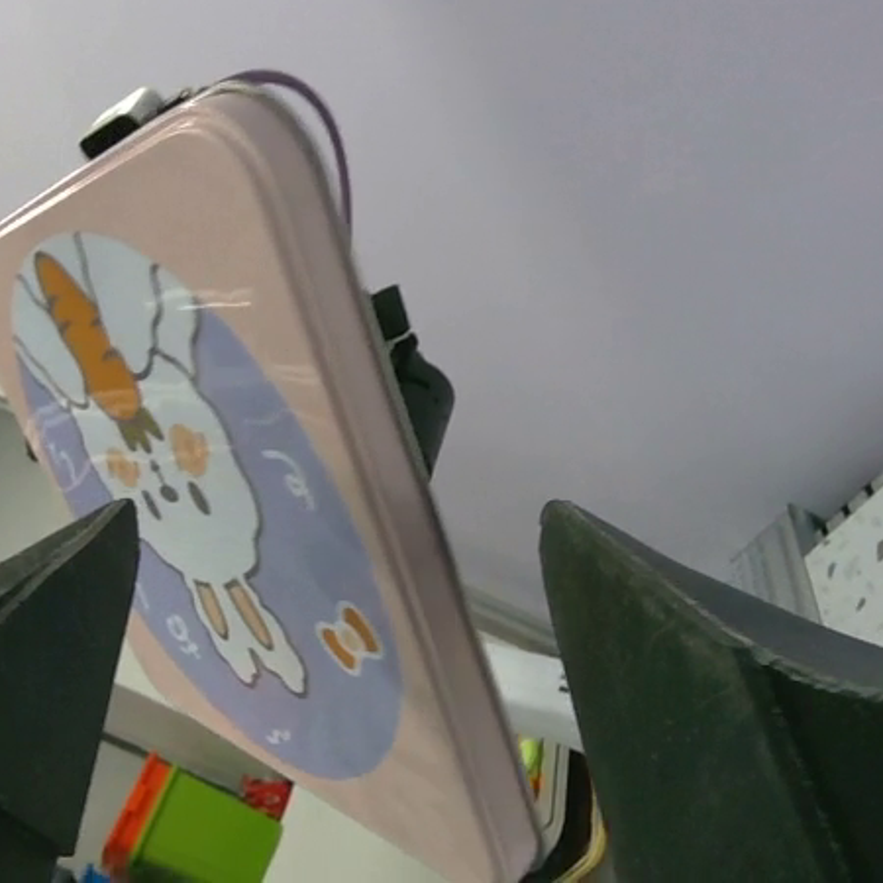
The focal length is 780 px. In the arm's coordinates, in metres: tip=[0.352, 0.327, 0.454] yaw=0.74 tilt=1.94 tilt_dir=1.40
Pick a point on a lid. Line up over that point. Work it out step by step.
Lid: pixel (212, 511)
Going straight down, the gripper lands at: (339, 517)
Error right in the picture ≈ -0.013 m
Error up in the picture ≈ 0.042 m
Picture right, in the arm's axes = (cos(yaw), sin(yaw)) = (cos(0.74), sin(0.74)) = (0.738, 0.674)
Picture up, in the arm's axes = (-sin(yaw), cos(yaw)) = (-0.674, 0.738)
Move = error right × picture right + error up × picture up = -0.013 × (0.738, 0.674) + 0.042 × (-0.674, 0.738) = (-0.038, 0.022) m
New position = tip + move = (0.352, 0.327) + (-0.038, 0.022) = (0.314, 0.349) m
Length of the move = √((-0.038)² + 0.022²) = 0.044 m
Lined up before moving (within 0.02 m)? 0.044 ≥ 0.02, so no
